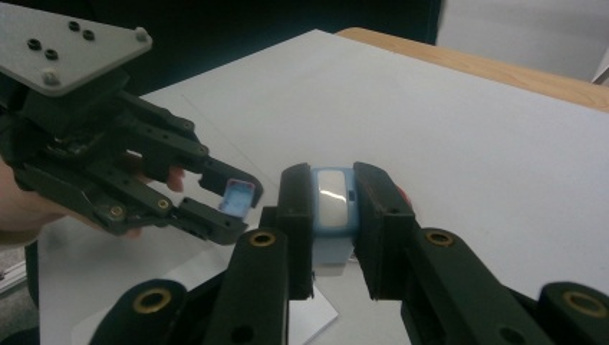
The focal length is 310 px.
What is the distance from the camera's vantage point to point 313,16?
96.9cm

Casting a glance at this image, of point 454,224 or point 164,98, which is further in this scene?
point 164,98

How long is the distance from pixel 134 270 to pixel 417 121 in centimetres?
30.2

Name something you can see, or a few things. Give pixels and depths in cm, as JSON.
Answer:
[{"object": "blue cap", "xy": [239, 196], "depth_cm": 19.1}]

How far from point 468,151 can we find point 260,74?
12.58 inches

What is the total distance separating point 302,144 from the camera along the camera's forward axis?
0.34 metres

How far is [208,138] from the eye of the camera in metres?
0.37

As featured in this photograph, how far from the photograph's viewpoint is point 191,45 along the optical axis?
0.85 meters

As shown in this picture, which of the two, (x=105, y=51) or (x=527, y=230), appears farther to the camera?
(x=527, y=230)

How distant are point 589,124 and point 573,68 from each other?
1450 mm

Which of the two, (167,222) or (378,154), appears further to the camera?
(378,154)

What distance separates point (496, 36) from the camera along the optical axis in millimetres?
1480

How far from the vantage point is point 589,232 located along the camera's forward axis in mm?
214

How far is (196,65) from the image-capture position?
2.876 ft

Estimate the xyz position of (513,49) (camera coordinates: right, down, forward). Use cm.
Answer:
(98.8, -57.7, 145.9)

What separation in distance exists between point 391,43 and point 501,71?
0.626ft

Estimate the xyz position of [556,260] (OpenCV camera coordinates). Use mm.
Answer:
(164, 58, 201)

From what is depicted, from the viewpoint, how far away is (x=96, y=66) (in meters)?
0.14
